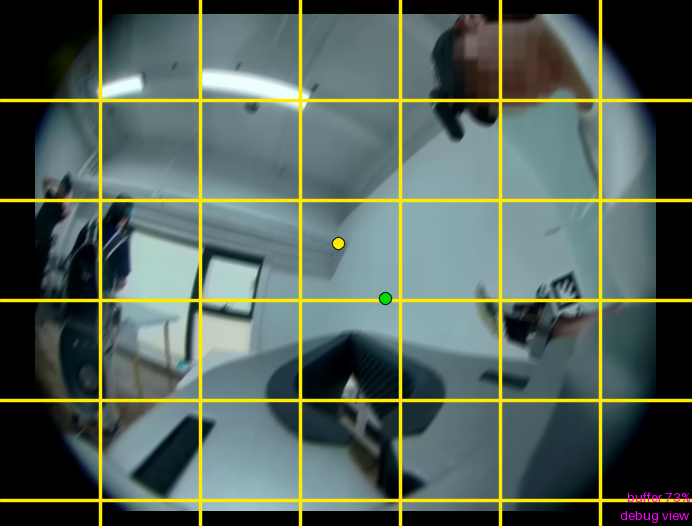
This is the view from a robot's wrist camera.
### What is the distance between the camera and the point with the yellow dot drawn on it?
1.92 m

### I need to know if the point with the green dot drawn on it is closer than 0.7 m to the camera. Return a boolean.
False

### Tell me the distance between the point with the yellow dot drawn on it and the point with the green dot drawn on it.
1.05 m

